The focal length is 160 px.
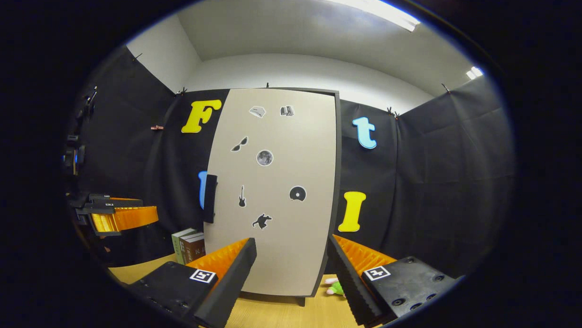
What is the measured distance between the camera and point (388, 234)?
0.75 m

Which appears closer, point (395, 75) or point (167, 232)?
point (167, 232)

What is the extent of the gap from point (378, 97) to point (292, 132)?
109.6 centimetres

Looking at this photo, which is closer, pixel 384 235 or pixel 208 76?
pixel 384 235

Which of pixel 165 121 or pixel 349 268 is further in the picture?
pixel 165 121

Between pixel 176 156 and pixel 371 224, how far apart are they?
1.32 meters

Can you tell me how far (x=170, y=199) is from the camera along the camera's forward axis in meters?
0.71

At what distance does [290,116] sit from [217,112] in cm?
67.2

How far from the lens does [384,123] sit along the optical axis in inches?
36.21

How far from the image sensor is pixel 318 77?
1077 mm

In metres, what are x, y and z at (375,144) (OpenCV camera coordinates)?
(0.548, -0.149, 0.873)

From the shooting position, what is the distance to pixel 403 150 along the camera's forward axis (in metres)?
0.82

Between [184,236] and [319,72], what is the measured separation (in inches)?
62.26

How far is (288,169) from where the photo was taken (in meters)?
0.38

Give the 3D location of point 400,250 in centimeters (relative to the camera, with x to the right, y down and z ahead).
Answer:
(67.9, 58.7, 60.0)

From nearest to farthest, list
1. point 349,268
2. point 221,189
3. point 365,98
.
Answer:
point 349,268 < point 221,189 < point 365,98

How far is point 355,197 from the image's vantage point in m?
0.79

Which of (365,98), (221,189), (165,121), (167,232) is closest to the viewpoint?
(221,189)

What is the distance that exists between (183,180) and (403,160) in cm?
139.9

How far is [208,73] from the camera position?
3.524 ft

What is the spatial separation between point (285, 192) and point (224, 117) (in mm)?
309

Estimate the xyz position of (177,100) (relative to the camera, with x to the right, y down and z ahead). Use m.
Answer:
(-0.915, -0.600, 0.869)

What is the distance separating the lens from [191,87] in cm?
102.9
